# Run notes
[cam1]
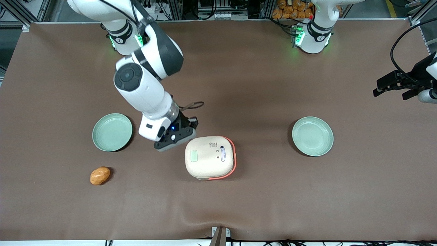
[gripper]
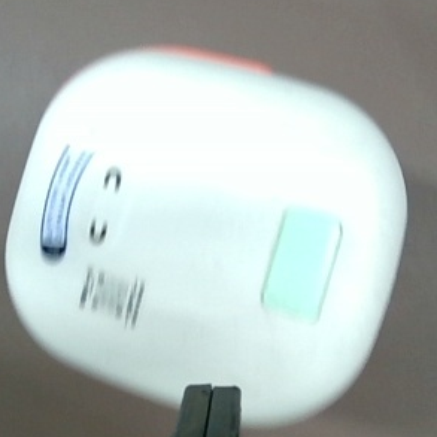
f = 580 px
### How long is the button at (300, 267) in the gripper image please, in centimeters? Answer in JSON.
{"answer_cm": 4.9}

